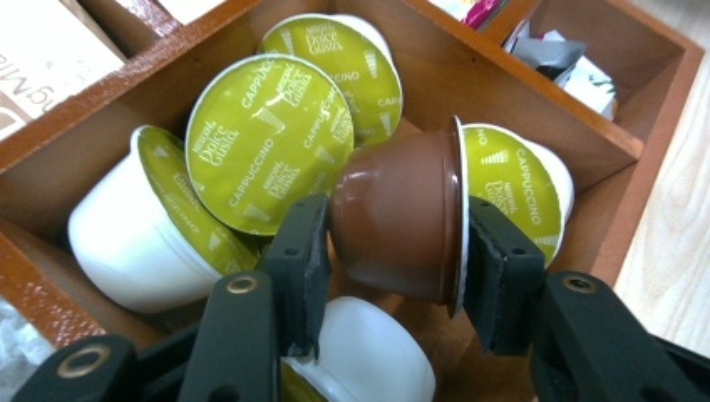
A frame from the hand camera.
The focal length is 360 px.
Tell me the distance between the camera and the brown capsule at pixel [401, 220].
77 mm

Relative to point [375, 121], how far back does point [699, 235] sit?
37 mm

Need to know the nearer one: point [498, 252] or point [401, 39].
point [498, 252]

